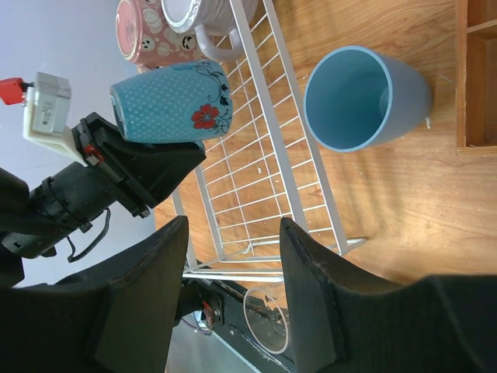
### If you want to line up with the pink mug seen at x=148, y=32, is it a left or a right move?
Left.

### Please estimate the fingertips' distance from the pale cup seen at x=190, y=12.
11.1 inches.

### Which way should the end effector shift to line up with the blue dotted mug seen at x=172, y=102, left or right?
Left.

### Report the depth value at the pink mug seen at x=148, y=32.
14.9 inches.

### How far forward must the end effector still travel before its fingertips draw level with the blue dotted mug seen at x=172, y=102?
6.1 inches.

